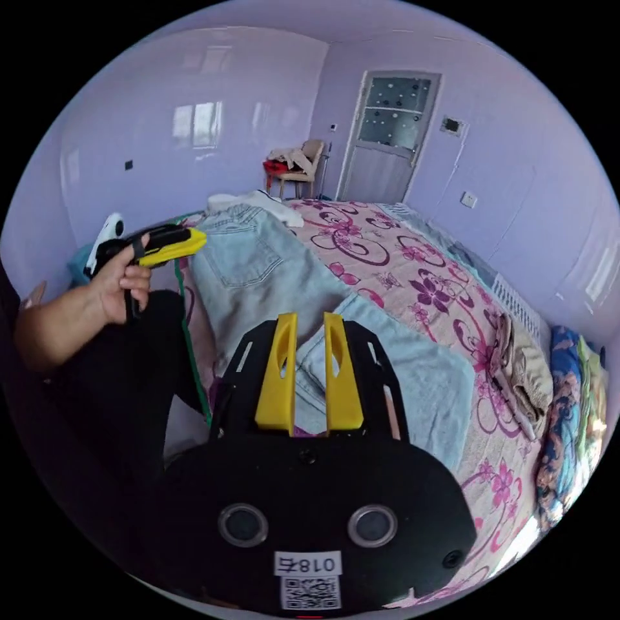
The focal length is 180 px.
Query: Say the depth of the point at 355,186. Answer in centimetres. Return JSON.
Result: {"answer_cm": 152.2}
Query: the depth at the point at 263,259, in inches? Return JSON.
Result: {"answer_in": 14.6}
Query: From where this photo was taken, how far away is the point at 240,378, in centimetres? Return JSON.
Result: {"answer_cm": 7.5}
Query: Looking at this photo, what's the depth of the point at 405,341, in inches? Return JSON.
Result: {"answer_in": 12.2}
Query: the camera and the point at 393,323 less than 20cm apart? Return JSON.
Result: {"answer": false}
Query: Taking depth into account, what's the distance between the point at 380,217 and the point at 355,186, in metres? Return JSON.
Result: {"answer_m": 1.104}
